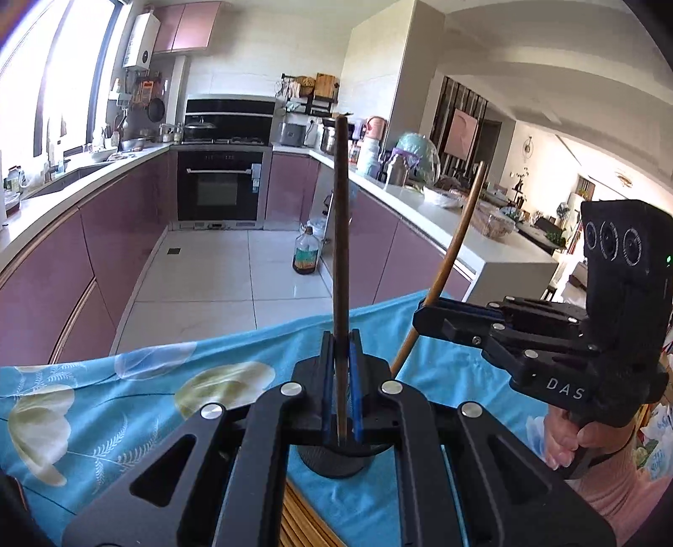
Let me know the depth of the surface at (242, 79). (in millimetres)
I'd estimate 1904 mm.
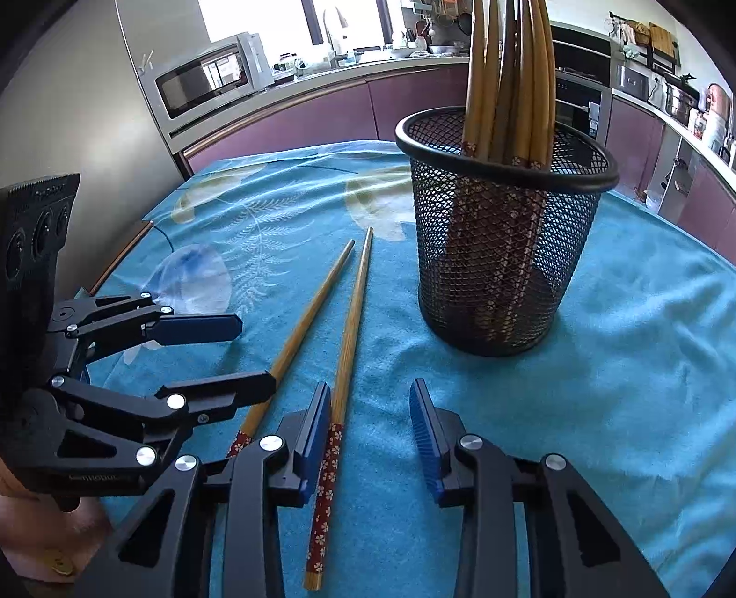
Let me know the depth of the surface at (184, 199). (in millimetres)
I'd estimate 370 mm.
